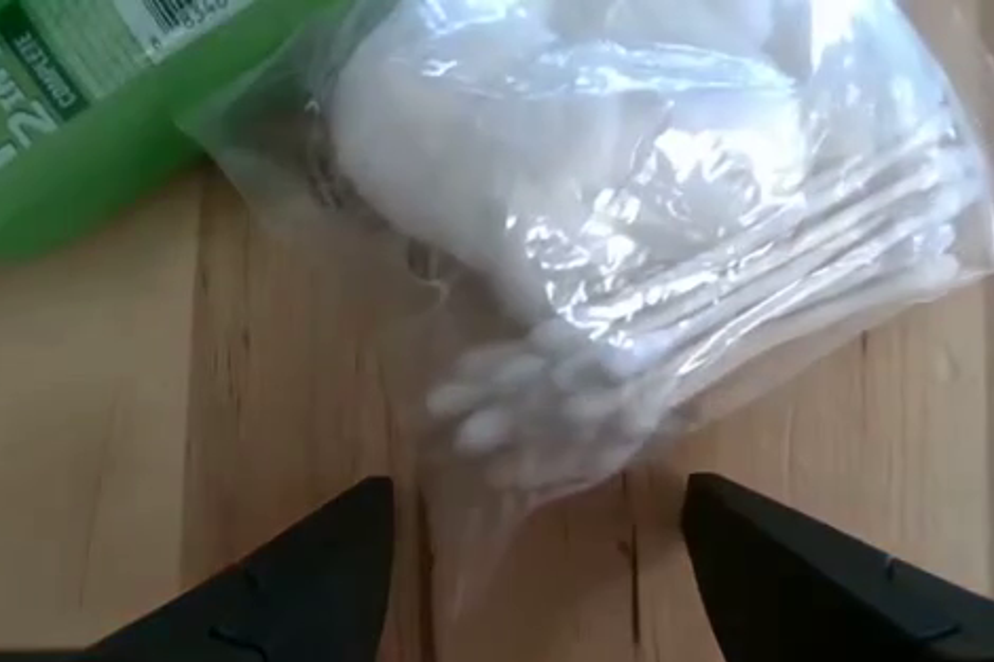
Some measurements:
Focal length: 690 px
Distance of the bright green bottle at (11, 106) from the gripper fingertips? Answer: Right now, the bright green bottle at (11, 106) is 3.7 in from the gripper tips.
